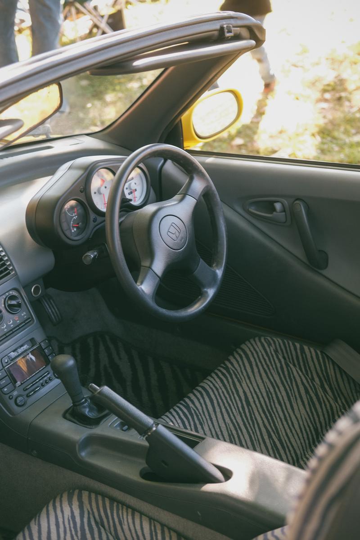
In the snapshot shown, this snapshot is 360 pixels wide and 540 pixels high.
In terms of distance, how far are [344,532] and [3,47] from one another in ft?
11.3

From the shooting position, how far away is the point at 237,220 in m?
1.92

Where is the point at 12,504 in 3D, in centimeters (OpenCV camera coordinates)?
(-47, 66, 152)

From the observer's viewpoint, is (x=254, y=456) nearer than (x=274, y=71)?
Yes

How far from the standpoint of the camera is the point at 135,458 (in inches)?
49.7

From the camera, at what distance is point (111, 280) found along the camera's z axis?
216 centimetres

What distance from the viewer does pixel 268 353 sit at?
5.72 ft

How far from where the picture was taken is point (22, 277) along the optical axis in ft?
5.23

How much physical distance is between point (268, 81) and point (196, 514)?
3303 millimetres

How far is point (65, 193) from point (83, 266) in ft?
0.84

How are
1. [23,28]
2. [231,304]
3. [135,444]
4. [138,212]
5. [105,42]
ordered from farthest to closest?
[23,28], [231,304], [138,212], [135,444], [105,42]

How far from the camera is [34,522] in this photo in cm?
126

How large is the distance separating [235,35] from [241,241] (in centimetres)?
73

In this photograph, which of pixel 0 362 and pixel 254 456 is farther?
pixel 0 362

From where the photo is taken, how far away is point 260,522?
3.33 ft

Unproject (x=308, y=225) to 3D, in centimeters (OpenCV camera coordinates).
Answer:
(42, -15, 178)

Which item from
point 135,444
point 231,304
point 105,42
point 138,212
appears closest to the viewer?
point 105,42

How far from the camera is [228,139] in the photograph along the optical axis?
3262 millimetres

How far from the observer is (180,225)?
1.56 m

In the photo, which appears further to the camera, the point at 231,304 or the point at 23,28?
the point at 23,28

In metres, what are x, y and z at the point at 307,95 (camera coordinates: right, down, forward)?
(0.90, -1.24, 3.85)

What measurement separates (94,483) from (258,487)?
43cm

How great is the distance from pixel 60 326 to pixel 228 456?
3.58 feet
